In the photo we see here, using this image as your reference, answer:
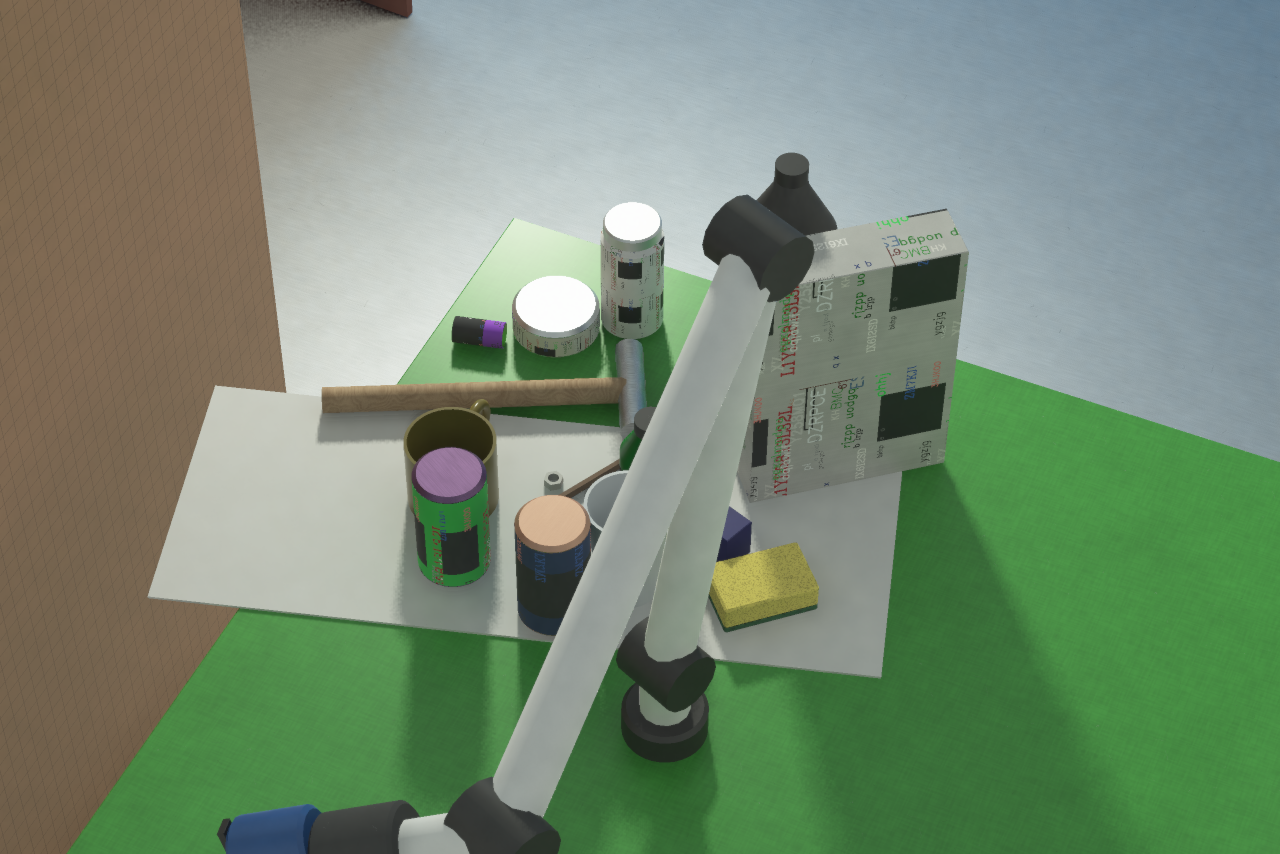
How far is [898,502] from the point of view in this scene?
275.4cm

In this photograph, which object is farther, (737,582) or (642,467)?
(737,582)

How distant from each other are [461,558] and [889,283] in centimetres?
45.1

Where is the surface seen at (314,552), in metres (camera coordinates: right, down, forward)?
(-0.296, 0.114, 2.709)

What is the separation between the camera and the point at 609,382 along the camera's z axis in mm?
2821

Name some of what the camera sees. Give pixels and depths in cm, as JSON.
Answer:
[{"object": "battery", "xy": [479, 332], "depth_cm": 287.3}, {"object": "nut", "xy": [553, 476], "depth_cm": 276.7}]

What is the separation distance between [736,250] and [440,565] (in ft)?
1.86

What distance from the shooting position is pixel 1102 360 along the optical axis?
386.8 centimetres

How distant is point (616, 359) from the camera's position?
2.85m

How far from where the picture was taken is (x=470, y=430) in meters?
2.74

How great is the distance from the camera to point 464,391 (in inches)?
110.77

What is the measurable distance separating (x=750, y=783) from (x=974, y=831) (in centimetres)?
19.4

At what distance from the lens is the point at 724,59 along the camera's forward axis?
4.27 meters

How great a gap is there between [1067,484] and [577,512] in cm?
49.1

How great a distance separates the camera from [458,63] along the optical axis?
4.26 metres

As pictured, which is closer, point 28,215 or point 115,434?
point 28,215

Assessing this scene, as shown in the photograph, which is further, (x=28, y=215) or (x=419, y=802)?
(x=28, y=215)

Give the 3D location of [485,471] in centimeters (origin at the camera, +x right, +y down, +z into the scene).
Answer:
(-13.6, 3.9, 261.8)
